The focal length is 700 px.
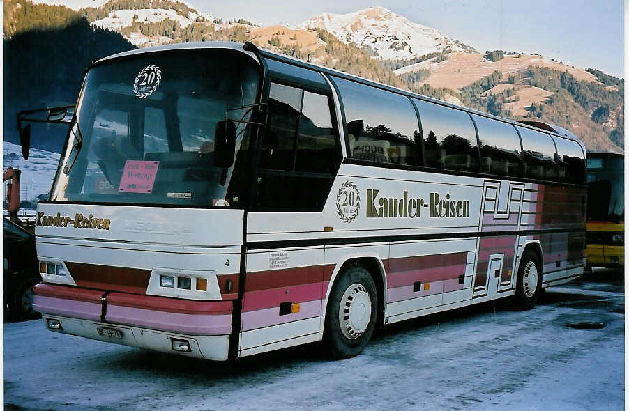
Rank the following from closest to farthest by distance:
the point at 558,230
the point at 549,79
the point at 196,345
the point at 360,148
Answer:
1. the point at 196,345
2. the point at 360,148
3. the point at 558,230
4. the point at 549,79

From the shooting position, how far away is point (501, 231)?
10891 mm

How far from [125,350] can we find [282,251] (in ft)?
7.92

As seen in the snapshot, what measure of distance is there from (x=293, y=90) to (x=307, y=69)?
499 millimetres

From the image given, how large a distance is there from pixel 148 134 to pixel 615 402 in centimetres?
472

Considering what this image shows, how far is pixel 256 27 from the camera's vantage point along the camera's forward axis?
505 inches

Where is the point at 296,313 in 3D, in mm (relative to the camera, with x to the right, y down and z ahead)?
(-169, 1032, 6668)

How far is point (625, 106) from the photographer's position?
6559 mm

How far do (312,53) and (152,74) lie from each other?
5.58 meters

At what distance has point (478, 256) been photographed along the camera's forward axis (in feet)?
33.7

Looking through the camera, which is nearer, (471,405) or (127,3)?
(471,405)

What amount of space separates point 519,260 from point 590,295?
310cm

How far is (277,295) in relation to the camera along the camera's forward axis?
641 cm

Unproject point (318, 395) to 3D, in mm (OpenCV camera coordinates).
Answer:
(33, 1621, 5977)

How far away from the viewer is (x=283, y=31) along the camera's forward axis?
13.8m

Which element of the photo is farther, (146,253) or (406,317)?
(406,317)

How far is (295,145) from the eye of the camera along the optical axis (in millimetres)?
6707

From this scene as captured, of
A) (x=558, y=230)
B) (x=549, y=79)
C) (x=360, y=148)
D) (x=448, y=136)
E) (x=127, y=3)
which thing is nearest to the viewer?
(x=360, y=148)

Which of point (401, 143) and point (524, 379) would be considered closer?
point (524, 379)

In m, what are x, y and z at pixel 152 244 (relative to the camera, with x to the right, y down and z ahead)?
(-1.37, 0.33, 5.93)

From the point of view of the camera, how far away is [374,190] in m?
7.83

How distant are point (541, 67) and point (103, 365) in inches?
868

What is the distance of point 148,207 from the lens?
19.5 feet
